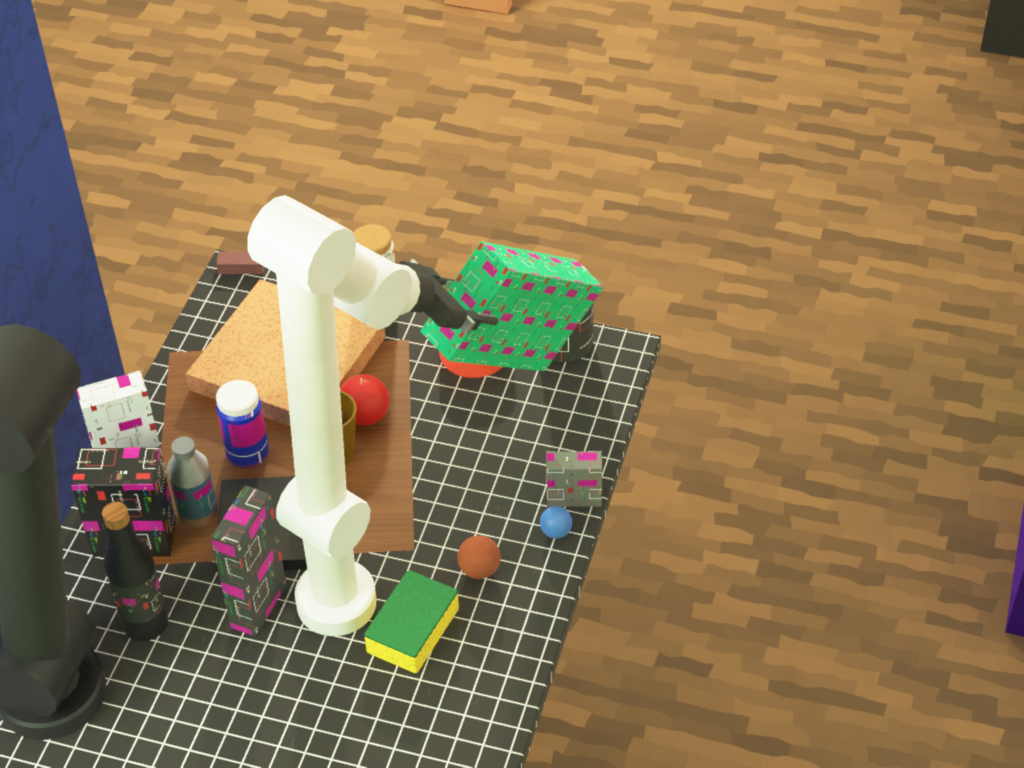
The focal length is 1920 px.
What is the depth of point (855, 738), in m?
3.08
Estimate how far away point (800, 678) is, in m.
3.16
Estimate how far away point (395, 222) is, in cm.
390.9
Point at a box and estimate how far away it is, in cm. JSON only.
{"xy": [119, 413], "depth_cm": 254.1}
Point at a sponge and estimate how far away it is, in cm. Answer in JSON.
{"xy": [411, 621], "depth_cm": 243.4}
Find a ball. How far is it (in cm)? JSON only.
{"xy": [479, 557], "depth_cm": 248.7}
